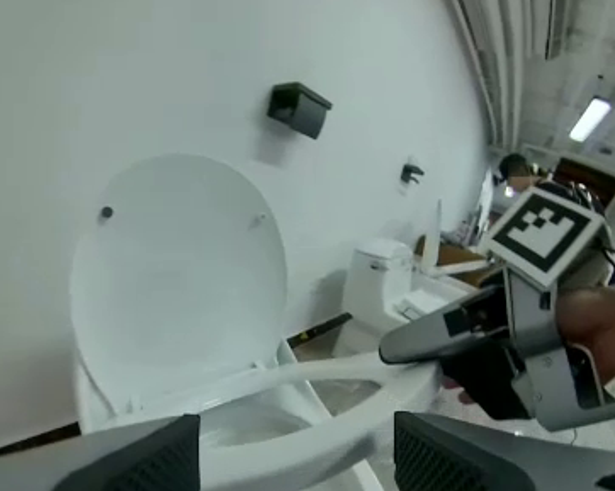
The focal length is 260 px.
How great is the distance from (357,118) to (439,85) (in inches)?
45.09

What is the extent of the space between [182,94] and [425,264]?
5.610ft

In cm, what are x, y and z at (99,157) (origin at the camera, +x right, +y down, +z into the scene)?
(-44.4, -20.9, 46.2)

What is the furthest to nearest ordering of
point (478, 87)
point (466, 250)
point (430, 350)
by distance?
1. point (478, 87)
2. point (466, 250)
3. point (430, 350)

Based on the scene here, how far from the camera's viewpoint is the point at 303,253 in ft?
3.625

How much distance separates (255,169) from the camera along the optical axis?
799 mm

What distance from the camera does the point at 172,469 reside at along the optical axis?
0.162 ft

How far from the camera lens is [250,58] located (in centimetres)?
66.1

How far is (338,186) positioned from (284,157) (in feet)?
1.175

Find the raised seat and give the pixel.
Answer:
(316, 428)

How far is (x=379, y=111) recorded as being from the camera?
1.223 m

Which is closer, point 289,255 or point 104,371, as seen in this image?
point 104,371

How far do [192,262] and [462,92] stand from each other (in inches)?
114.79

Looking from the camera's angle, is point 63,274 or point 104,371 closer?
point 104,371

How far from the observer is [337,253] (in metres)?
1.321

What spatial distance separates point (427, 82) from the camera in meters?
1.532

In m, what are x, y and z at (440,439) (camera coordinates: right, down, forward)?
(0.038, 0.052, 0.053)

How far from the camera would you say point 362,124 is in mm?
1148
